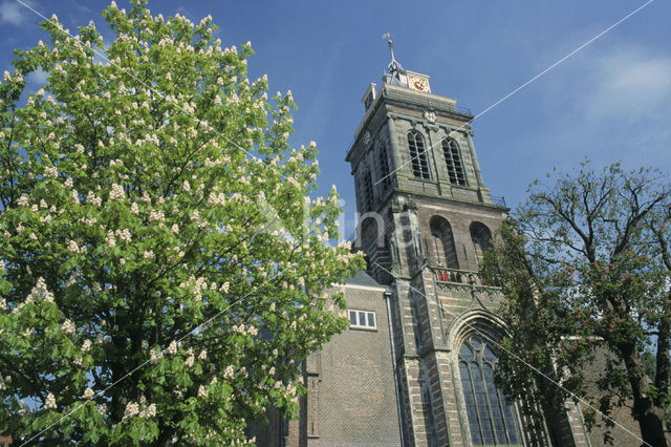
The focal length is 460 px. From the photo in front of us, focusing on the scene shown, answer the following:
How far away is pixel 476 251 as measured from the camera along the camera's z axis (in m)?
29.3

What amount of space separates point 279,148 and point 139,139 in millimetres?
3740

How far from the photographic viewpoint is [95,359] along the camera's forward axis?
7.59 meters

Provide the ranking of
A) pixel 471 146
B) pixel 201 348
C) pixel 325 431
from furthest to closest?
pixel 471 146
pixel 325 431
pixel 201 348

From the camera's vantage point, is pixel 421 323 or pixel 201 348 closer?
pixel 201 348

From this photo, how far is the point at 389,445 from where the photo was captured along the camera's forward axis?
64.9 feet

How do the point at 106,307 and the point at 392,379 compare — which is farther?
the point at 392,379

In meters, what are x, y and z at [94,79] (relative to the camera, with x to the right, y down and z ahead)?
(-4.99, -2.99, 9.52)

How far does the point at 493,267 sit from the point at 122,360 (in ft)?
52.8

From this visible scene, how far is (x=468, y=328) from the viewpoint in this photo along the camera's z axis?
23.3 m

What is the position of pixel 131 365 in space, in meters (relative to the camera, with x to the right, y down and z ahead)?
(-3.75, 2.61, 8.45)

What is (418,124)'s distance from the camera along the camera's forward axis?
34125 mm

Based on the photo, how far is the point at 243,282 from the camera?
386 inches

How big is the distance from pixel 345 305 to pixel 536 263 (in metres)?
11.7

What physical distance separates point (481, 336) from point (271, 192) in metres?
17.3

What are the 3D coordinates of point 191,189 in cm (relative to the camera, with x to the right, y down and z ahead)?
(-289, -68, 920)

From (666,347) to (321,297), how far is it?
12.1m

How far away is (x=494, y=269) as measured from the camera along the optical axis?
66.6 feet

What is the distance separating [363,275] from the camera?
2686cm

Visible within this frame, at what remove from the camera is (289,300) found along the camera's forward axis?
9.89 meters

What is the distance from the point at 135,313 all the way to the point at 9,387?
2164mm

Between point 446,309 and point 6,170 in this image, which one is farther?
point 446,309

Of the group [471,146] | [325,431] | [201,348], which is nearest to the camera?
[201,348]
